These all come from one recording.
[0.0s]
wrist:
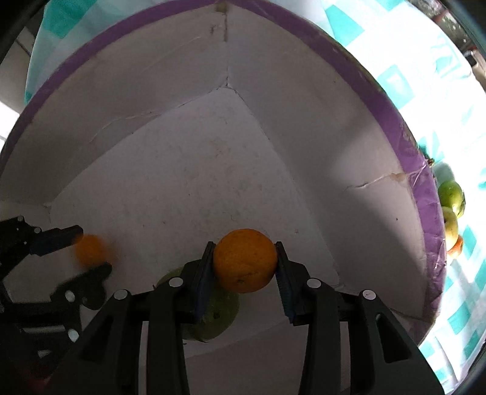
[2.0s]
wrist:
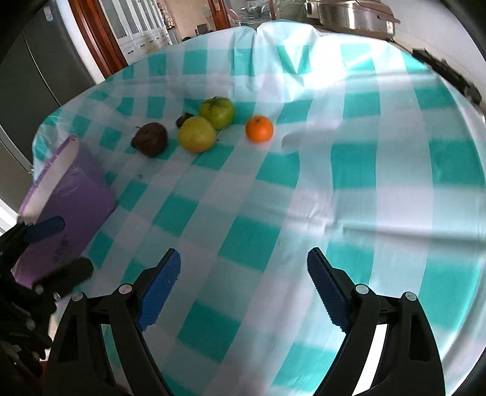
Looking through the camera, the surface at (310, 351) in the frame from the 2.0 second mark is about 13 centimeters away.
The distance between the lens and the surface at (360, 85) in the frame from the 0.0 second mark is 6 centimeters.
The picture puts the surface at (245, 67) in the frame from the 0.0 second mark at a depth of 13 centimeters.
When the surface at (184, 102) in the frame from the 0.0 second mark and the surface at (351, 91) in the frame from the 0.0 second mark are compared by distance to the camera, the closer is the surface at (351, 91) in the frame from the 0.0 second mark.
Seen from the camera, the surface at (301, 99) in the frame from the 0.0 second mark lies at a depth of 10 centimeters.
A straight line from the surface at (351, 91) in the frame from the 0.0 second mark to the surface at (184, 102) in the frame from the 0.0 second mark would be 16 centimeters long.
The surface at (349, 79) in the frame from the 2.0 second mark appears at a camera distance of 22 centimeters.
